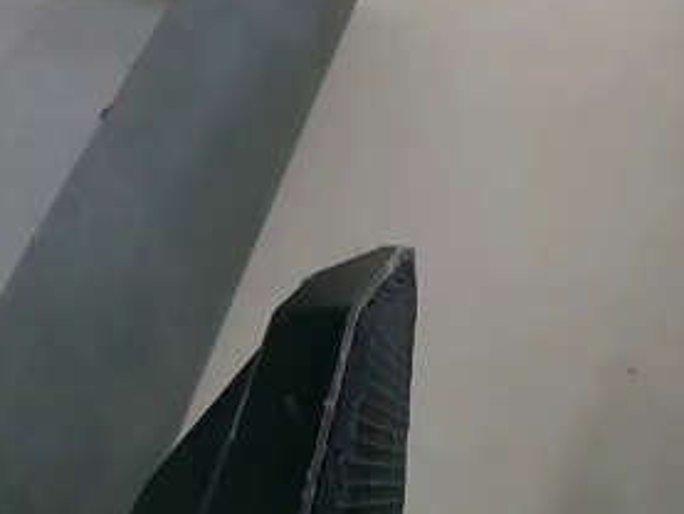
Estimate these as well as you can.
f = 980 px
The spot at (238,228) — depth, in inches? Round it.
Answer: ~6 inches.
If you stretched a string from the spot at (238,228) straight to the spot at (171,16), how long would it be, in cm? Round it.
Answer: ~3 centimetres.
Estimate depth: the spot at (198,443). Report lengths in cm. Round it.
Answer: ~7 centimetres.
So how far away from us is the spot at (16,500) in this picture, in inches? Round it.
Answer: ~4 inches.
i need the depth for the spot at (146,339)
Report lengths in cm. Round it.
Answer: ~13 centimetres.
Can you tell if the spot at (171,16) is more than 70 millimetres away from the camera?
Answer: Yes.
